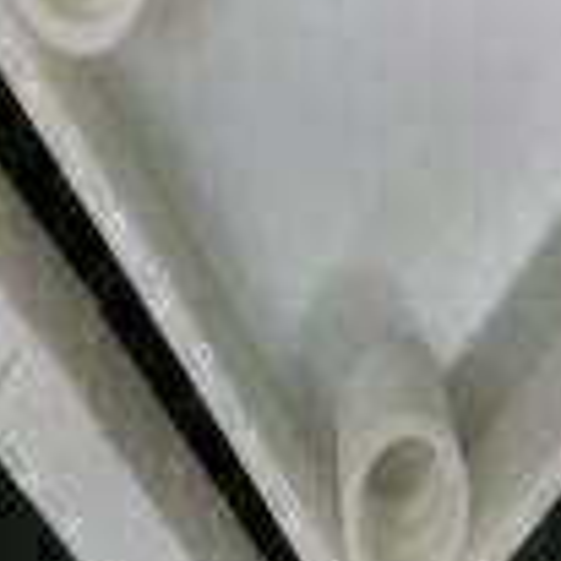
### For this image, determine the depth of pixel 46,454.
Around 8.2 inches

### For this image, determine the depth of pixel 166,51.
Around 8.4 inches

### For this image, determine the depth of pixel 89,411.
Around 8.2 inches

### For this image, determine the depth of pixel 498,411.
Around 9.5 inches

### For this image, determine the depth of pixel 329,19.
Around 8.4 inches

